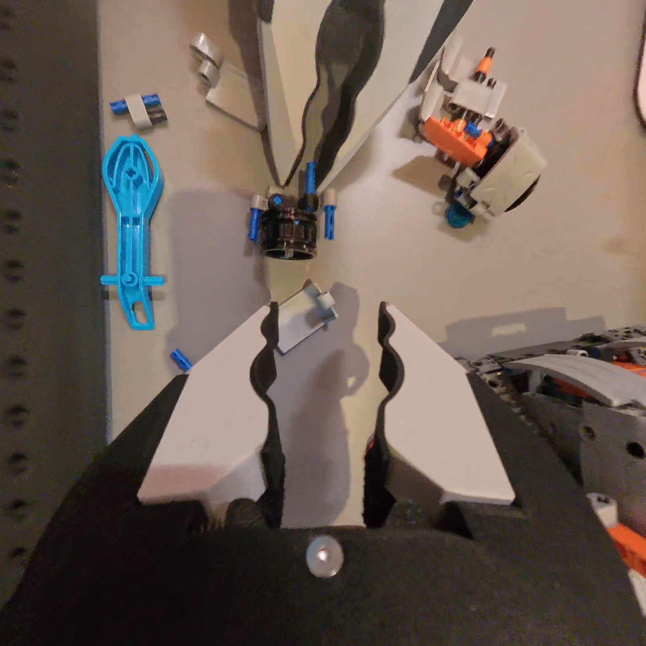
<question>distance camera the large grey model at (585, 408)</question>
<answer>Around 0.120 m.</answer>
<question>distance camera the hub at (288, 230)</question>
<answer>Around 0.161 m.</answer>
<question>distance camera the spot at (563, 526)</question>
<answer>Around 0.055 m.</answer>
